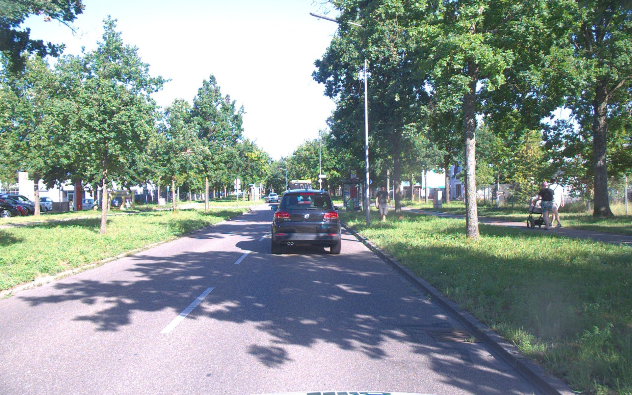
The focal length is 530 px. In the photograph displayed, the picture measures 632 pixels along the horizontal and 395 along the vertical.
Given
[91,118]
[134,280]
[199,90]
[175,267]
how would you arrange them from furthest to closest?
[199,90], [91,118], [175,267], [134,280]

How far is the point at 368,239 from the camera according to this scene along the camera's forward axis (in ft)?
57.7

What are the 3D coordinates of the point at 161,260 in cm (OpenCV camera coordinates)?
(-402, 159, 1335)

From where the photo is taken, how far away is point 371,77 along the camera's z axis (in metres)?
26.2

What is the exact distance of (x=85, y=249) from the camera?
15562 mm

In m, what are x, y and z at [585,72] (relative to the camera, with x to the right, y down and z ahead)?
(7.06, -3.10, 14.18)

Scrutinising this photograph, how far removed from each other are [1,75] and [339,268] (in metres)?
8.86

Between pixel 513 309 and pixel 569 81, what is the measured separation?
9692mm

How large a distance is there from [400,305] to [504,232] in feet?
31.9

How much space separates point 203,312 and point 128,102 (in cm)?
1462

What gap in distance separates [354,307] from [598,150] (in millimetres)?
18307

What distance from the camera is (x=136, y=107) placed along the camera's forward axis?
20.6m

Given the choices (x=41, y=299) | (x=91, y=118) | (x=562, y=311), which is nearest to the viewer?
(x=562, y=311)

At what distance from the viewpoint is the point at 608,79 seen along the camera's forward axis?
2071 cm

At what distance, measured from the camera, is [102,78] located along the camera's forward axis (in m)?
20.8

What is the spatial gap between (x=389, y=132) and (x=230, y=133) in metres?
21.7

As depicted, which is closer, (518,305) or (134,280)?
(518,305)

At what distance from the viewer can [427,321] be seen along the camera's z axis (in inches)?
261

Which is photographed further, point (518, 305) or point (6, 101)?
point (6, 101)

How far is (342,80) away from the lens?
27.5 meters

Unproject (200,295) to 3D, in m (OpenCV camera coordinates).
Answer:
(-1.86, 1.48, 8.18)

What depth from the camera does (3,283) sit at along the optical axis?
9.24 meters

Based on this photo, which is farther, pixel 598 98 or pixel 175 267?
pixel 598 98
